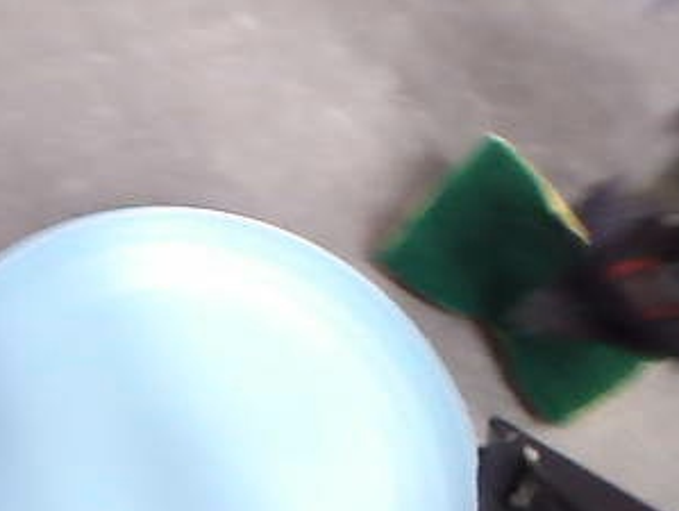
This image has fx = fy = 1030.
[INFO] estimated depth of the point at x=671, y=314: 0.37 metres.
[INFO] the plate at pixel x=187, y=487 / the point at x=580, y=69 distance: 0.31 metres.
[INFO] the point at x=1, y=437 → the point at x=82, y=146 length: 0.14 metres.
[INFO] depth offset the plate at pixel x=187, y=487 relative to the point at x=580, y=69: -0.18 metres.
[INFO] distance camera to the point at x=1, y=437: 0.35 metres.
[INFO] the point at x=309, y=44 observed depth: 0.50 metres.
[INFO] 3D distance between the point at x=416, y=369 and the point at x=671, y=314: 0.09 metres.
